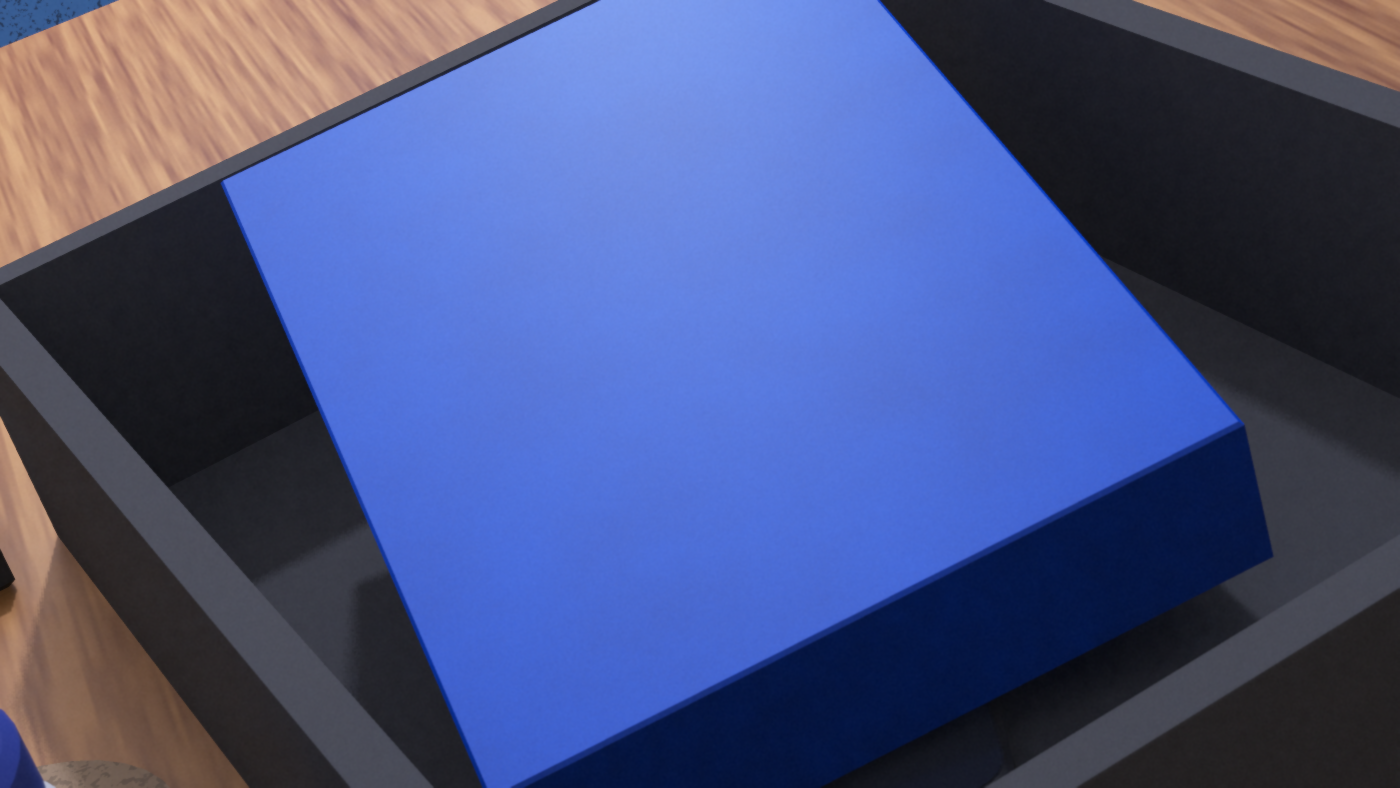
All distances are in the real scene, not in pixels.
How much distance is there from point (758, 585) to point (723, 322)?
76 millimetres

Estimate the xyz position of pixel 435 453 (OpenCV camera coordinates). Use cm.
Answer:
(-5.4, 1.2, 57.5)

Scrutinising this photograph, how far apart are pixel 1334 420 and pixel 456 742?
0.667 ft

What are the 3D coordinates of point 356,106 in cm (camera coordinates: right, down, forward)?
(-9.0, -7.6, 73.4)

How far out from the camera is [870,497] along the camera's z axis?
53.0 cm

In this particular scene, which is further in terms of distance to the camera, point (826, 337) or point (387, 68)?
point (387, 68)

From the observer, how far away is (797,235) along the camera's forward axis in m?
0.591

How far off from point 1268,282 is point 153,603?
26.0 centimetres

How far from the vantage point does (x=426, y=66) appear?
2.442 ft

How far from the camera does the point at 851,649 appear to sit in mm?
514

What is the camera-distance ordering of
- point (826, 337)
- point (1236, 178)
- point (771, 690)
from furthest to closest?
point (1236, 178) > point (826, 337) > point (771, 690)

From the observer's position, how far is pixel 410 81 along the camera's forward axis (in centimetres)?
73.8

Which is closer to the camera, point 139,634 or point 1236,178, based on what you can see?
point 1236,178

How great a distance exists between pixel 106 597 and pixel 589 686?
22.4 centimetres

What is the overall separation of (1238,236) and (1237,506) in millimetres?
124

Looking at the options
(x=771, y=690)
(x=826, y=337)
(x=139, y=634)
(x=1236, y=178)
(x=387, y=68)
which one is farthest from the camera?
(x=387, y=68)

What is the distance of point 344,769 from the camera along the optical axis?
0.474 m

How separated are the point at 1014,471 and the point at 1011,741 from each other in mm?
58

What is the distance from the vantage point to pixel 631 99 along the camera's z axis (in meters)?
0.643

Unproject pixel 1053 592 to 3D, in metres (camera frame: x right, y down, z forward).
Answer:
(0.066, 0.037, 0.525)

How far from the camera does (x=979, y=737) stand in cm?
53.7

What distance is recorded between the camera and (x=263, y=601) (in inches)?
20.85
